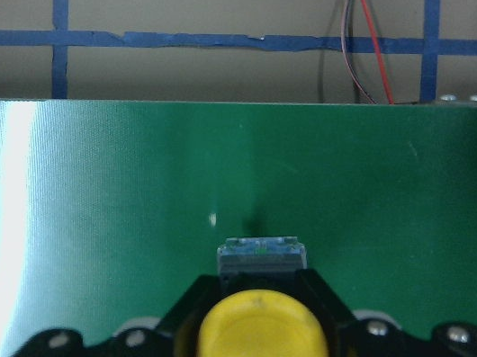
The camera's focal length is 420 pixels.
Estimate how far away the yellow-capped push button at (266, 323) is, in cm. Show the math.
Physical size ≈ 3.6 cm
Edge pixels: (202, 323), (319, 323)
Size in pixels = 319 − 202 = 117 px
Distance = focal length × physical size / size in pixels = 420 × 3.6 / 117 = 12.9 cm
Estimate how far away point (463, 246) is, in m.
0.199
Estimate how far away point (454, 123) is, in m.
0.195
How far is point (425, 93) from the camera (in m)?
0.264
